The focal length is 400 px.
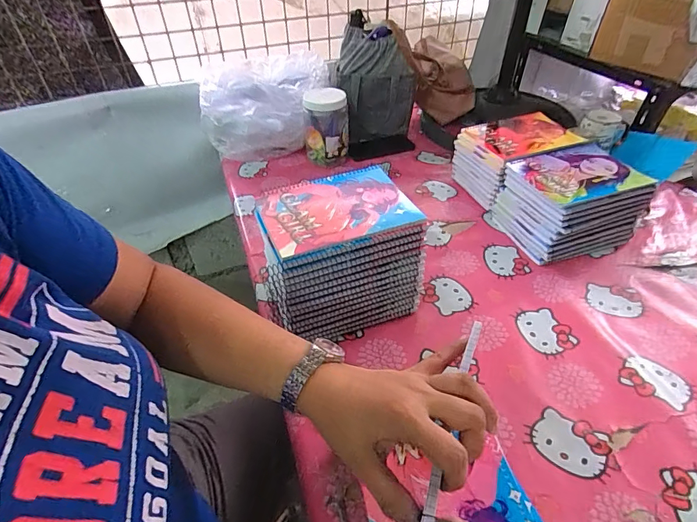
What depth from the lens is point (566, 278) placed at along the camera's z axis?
67.6 centimetres

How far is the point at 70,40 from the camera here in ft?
2.90

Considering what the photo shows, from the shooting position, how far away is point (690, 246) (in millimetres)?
725

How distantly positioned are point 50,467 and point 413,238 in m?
0.43

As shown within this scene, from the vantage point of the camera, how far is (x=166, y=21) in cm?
88.9

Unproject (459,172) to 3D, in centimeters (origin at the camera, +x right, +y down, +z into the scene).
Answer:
(24.3, -19.3, 88.5)

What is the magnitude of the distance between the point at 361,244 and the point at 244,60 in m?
0.71

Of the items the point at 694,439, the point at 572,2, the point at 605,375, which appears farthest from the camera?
the point at 572,2

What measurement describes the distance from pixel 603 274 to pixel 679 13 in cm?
57.3

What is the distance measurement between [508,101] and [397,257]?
745mm

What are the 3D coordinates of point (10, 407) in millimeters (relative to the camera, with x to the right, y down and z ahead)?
(-168, 73, 201)

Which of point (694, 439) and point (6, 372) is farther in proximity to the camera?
point (694, 439)

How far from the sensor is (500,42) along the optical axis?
1.31 meters

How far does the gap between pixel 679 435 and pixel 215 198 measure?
100.6 centimetres

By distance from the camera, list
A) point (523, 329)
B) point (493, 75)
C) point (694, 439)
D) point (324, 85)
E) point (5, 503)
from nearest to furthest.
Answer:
point (5, 503) < point (694, 439) < point (523, 329) < point (324, 85) < point (493, 75)

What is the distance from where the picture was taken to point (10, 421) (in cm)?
19.9

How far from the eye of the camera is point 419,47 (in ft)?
3.79

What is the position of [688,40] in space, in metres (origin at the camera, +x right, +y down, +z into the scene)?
(0.673, -0.437, 0.800)

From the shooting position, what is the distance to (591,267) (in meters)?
0.70

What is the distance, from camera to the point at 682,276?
2.201ft

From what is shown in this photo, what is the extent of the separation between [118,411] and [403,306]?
425mm

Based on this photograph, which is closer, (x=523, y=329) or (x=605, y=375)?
(x=605, y=375)

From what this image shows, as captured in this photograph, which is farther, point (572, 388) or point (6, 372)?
point (572, 388)
